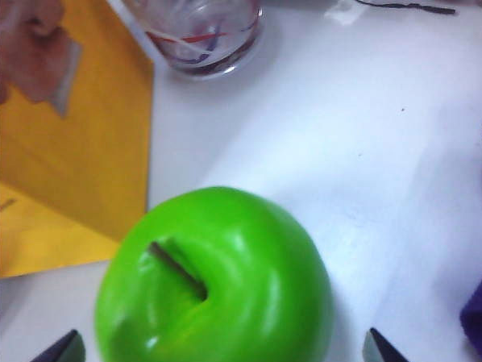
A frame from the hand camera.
from the fingertips, is the green apple under 2.9 centimeters away
Answer:
yes
